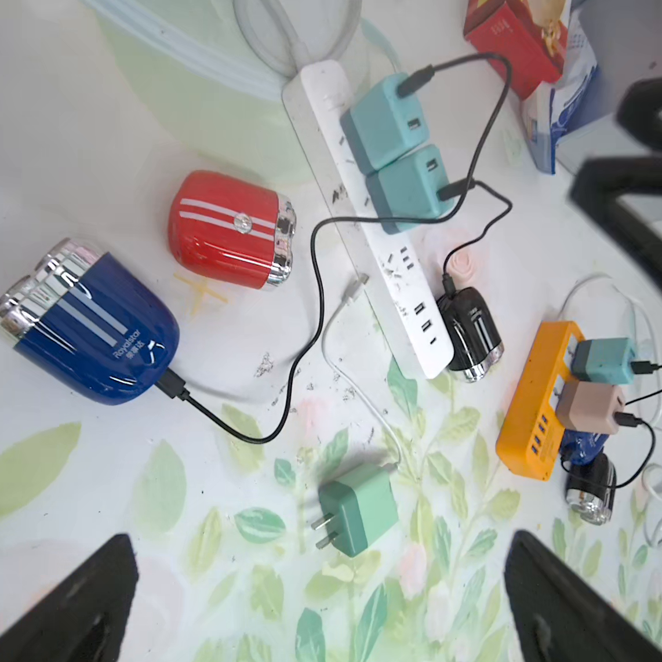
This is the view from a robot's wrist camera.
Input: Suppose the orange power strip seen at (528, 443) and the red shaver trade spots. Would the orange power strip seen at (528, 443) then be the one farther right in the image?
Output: no
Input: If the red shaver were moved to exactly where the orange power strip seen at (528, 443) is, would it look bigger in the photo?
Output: no
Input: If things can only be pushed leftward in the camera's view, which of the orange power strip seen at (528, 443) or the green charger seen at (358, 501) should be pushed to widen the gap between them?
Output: the green charger
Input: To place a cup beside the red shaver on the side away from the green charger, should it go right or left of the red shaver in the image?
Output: left
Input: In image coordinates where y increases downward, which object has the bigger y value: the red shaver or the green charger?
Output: the green charger
